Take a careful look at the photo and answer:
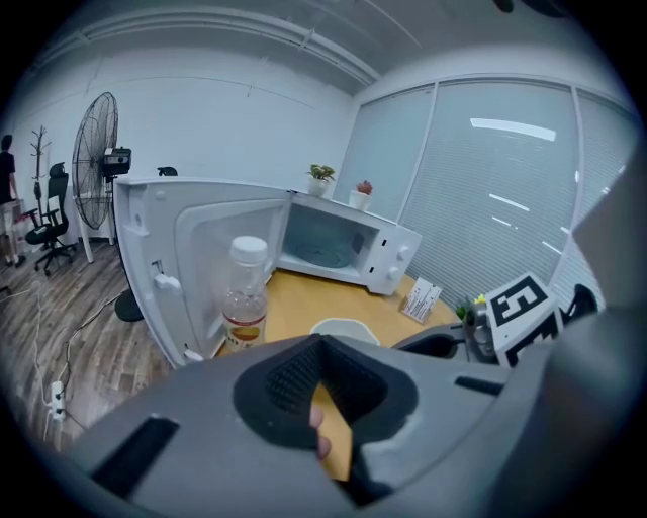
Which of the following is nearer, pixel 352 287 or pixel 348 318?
pixel 348 318

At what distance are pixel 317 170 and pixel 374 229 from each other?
26.0 centimetres

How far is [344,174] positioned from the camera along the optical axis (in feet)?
5.983

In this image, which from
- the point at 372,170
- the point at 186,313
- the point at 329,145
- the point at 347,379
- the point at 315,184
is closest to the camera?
the point at 347,379

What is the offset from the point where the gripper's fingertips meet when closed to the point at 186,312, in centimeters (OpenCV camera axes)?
(-14.5, 0.1, 1.0)

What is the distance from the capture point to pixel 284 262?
0.467 m

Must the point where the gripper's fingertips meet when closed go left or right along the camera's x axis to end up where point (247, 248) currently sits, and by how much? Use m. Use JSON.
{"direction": "left", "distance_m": 0.084}

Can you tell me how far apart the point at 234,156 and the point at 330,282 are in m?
1.913

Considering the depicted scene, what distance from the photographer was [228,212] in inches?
6.07

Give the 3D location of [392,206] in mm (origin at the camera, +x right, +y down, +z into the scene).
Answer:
(610, -446, 1202)

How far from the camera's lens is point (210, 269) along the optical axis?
0.154 meters

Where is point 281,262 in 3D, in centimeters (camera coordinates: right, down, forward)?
(-12.5, 1.2, 46.5)

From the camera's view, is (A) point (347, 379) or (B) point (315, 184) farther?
(B) point (315, 184)

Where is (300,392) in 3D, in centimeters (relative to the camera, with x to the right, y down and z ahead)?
(-1.2, 7.7, 7.1)

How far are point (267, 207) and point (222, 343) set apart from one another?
0.819 feet

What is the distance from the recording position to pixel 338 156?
1.819m

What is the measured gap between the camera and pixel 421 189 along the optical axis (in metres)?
0.979

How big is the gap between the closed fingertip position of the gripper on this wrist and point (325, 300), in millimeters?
321

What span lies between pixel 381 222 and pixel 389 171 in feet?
3.737

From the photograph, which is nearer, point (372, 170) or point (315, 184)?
point (315, 184)

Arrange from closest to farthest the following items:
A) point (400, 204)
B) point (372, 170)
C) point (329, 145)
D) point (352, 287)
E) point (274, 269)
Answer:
point (274, 269) < point (352, 287) < point (400, 204) < point (372, 170) < point (329, 145)

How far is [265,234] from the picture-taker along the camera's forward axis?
1.018 ft

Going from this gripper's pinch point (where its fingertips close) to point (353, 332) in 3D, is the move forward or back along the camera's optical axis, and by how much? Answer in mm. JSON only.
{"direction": "forward", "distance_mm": 100}

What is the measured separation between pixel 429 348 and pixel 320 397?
178 millimetres

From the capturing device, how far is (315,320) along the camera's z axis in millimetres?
347

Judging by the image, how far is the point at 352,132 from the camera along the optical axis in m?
1.701

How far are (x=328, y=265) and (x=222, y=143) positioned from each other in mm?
1982
